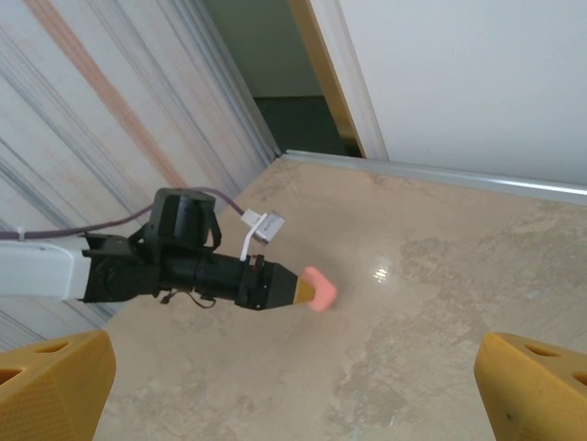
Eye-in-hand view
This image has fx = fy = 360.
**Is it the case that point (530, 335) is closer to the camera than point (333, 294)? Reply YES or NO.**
YES

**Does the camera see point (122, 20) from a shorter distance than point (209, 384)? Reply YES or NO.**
NO

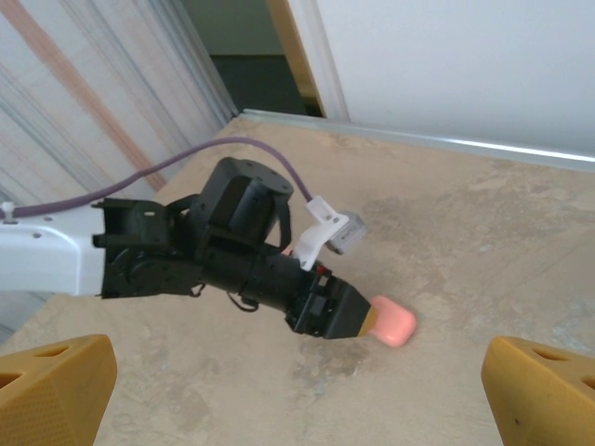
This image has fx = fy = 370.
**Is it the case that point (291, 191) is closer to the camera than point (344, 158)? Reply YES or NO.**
YES

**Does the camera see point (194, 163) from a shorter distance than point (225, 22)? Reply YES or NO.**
YES

